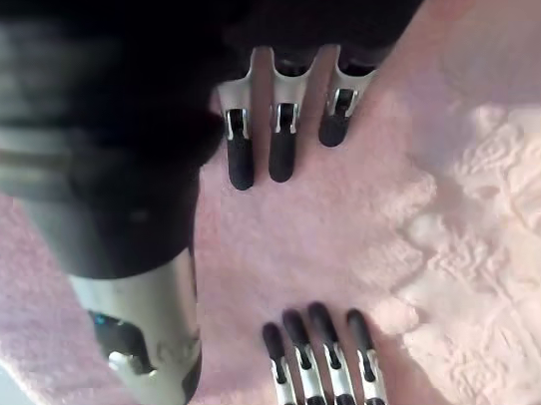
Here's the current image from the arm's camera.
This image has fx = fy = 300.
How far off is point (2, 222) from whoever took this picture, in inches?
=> 5.6 inches.
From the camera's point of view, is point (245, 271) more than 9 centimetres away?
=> Yes.
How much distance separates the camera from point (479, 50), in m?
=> 0.161 metres.
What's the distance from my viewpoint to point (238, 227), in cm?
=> 17.1 centimetres.
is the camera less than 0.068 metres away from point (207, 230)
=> No.
